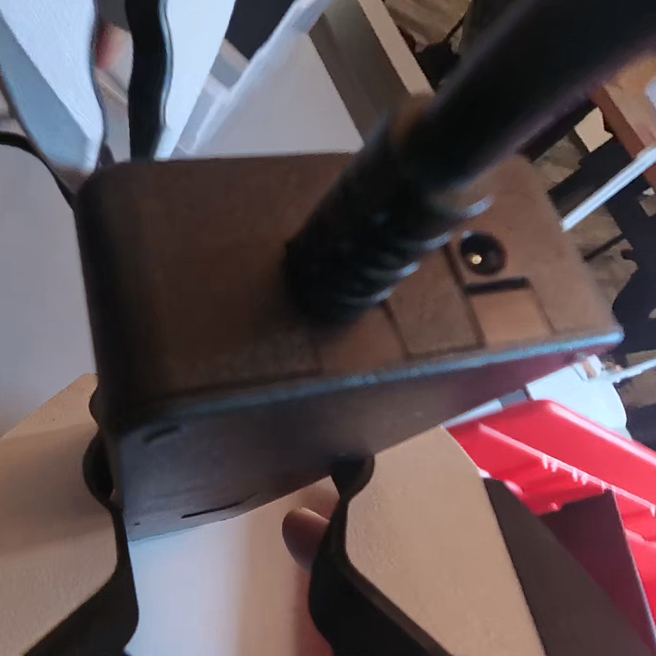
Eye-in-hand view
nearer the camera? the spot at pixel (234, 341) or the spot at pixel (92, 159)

spot at pixel (234, 341)

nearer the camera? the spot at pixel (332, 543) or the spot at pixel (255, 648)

spot at pixel (332, 543)

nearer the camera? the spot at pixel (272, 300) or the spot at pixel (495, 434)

spot at pixel (272, 300)

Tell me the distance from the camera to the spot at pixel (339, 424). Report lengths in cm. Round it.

6

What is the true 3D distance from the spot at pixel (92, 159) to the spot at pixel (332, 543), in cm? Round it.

11

